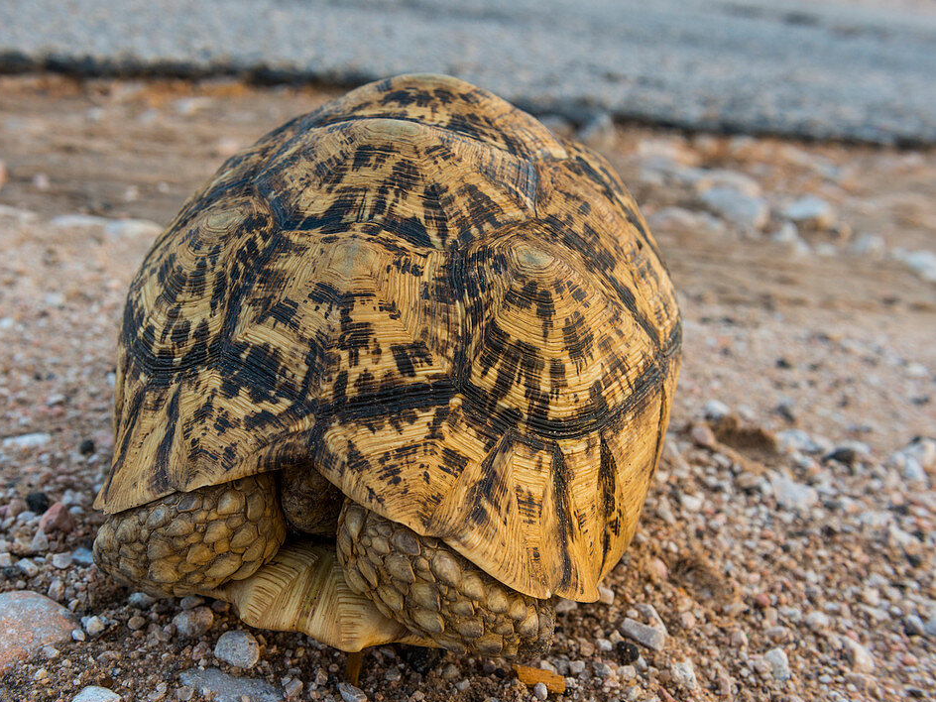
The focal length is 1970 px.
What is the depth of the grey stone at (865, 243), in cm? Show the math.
Endpoints: (850, 245), (886, 248)
True span: about 2.0 cm
Span in pixels = sqrt((886 - 850)^2 + (248 - 245)^2) = 36 px
Depth = focal length * true span / span in pixels = 1970 * 2.0 / 36 = 109.4 cm
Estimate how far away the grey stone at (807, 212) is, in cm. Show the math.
Endpoints: (783, 206), (835, 222)
True span: about 3.1 cm
Span in pixels = sqrt((835 - 783)^2 + (222 - 206)^2) = 54 px
Depth = focal length * true span / span in pixels = 1970 * 3.1 / 54 = 113.1 cm
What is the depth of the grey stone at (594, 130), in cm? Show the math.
Endpoints: (577, 133), (616, 133)
True span: about 2.5 cm
Span in pixels = 616 - 577 = 39 px
Depth = focal length * true span / span in pixels = 1970 * 2.5 / 39 = 126.3 cm
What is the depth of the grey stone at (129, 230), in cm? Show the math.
Endpoints: (104, 227), (161, 231)
True span: about 2.7 cm
Span in pixels = sqrt((161 - 104)^2 + (231 - 227)^2) = 57 px
Depth = focal length * true span / span in pixels = 1970 * 2.7 / 57 = 93.3 cm
